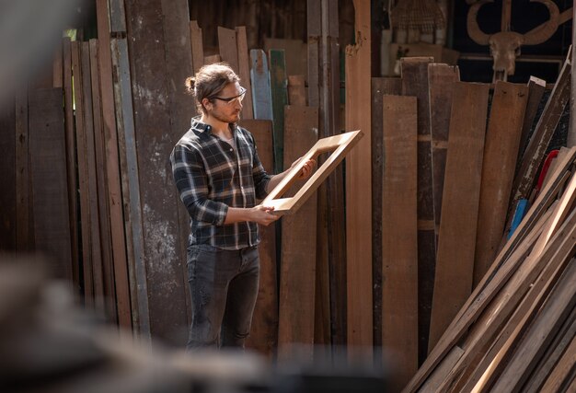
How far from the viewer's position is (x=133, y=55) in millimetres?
5250

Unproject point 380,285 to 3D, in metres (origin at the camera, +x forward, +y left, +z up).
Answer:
(5.34, -0.55, -0.53)

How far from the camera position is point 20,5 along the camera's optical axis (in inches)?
24.4

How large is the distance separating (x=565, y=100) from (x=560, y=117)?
3.7 inches

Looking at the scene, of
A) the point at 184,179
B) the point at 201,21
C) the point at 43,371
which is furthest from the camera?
the point at 201,21

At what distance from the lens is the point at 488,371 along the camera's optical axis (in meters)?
3.45

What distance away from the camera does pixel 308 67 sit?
533 cm

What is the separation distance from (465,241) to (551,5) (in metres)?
4.26

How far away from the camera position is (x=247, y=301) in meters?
4.34

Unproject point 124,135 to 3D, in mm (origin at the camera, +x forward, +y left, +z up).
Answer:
(5340, 968, 360)

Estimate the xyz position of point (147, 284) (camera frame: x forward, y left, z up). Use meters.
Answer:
(5.39, 0.84, -0.53)

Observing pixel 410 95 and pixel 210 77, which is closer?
pixel 210 77

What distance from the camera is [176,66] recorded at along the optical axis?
527cm

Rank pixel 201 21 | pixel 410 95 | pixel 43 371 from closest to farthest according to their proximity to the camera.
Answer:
pixel 43 371 < pixel 410 95 < pixel 201 21

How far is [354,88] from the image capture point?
206 inches

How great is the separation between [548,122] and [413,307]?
1.31 meters

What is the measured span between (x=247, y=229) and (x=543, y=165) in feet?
6.03

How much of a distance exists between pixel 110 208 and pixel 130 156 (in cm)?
37

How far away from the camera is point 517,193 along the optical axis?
200 inches

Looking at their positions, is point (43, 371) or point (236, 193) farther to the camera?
point (236, 193)

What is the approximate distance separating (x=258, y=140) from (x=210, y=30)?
4.42m

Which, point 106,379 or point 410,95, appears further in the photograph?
point 410,95

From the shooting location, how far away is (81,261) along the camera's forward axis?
578 centimetres
